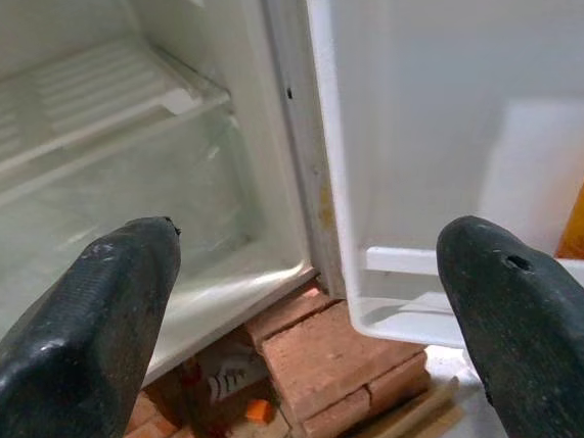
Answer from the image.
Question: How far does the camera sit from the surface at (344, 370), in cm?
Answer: roughly 50.8cm

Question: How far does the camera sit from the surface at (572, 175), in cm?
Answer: roughly 32.8cm

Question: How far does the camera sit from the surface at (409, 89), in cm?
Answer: roughly 31.7cm

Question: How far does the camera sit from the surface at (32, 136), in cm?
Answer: roughly 40.2cm

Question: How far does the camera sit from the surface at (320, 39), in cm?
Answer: roughly 22.9cm

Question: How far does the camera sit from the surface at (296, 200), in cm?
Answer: roughly 46.6cm

